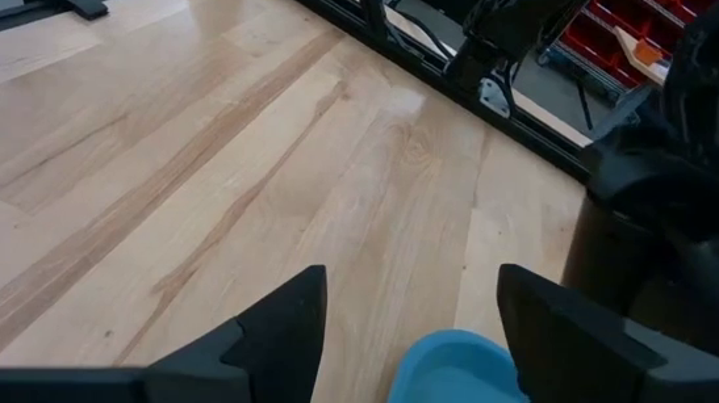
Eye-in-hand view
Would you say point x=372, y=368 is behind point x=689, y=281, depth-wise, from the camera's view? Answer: yes
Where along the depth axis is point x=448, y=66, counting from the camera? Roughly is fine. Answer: 592 millimeters or so.
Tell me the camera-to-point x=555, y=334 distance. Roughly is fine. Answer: I'd say 77 millimeters.
